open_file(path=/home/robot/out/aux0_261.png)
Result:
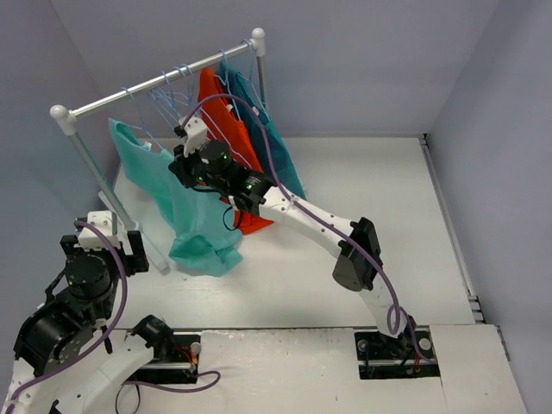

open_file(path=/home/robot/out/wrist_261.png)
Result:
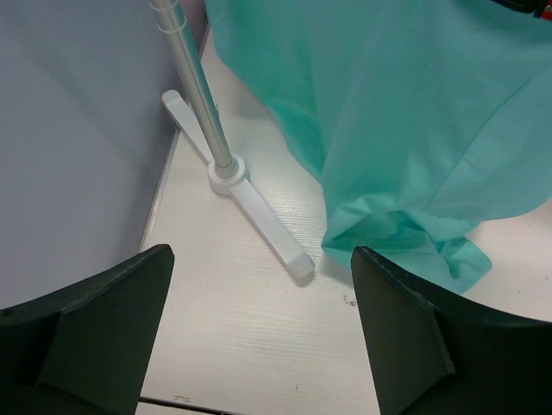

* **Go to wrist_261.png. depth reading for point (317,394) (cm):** 38.1
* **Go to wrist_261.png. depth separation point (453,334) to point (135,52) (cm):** 40.6
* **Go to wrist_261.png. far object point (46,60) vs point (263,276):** point (263,276)
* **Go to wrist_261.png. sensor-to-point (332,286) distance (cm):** 42.7
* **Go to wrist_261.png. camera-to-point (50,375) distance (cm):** 7.1
